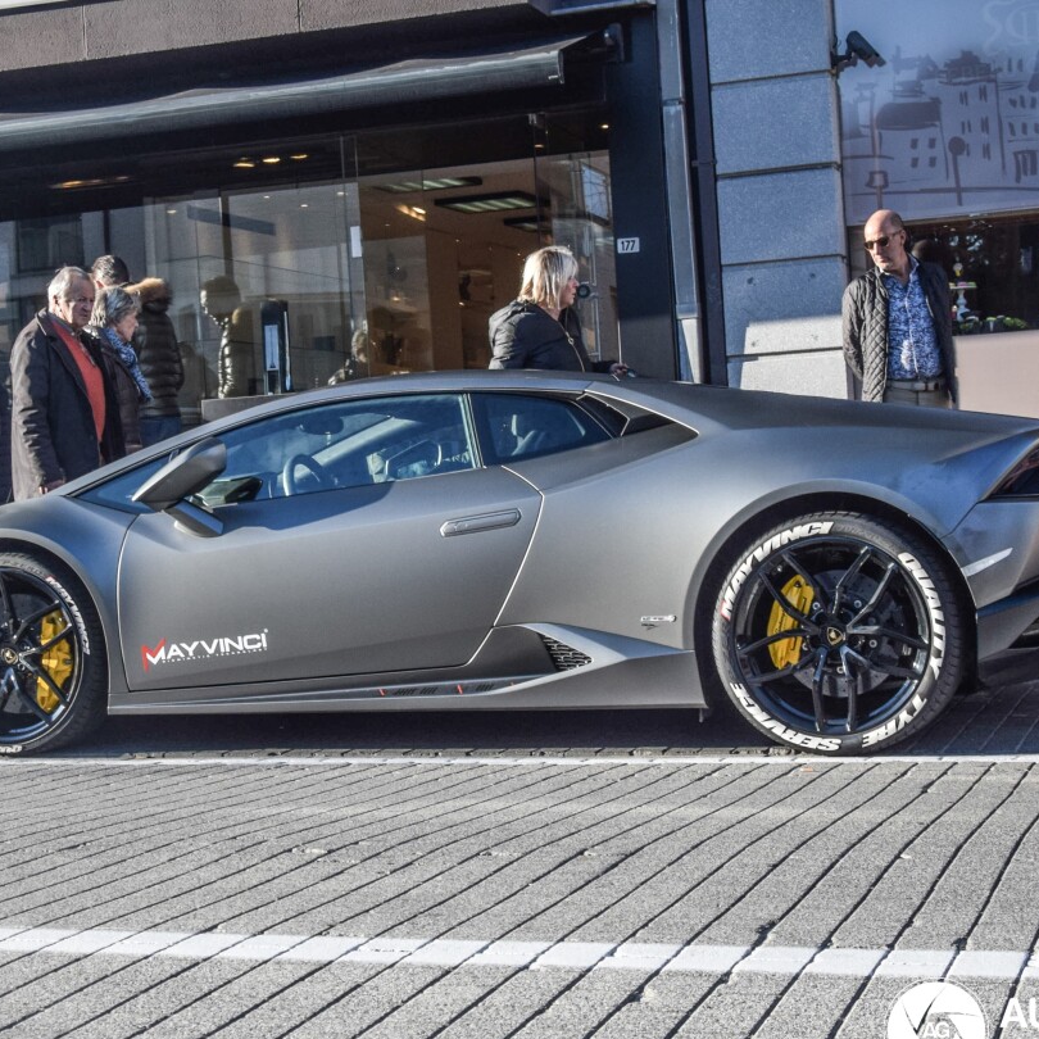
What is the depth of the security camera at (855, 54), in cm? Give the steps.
Edge pixels: (831, 61), (887, 61)
Real size ≈ 35.4 cm
Apparent size = 887 - 831 = 56 px
Focal length ≈ 1850 px
Distance from the camera = focal length × real size / apparent size = 1850 × 35.4 / 56 = 1169.5 cm
